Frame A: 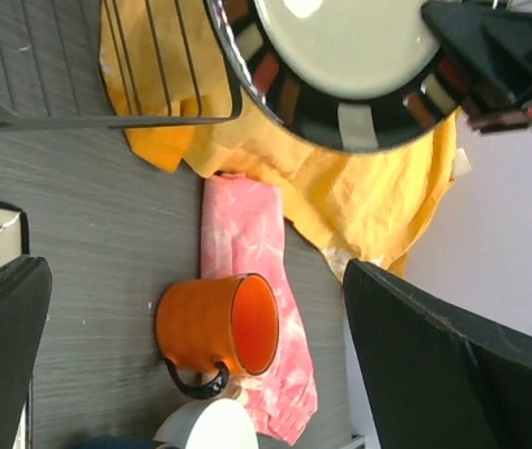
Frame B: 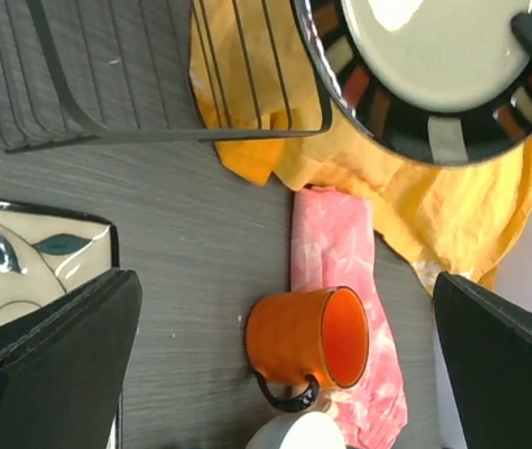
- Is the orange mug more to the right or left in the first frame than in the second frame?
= left
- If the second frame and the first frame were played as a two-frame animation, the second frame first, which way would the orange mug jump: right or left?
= left
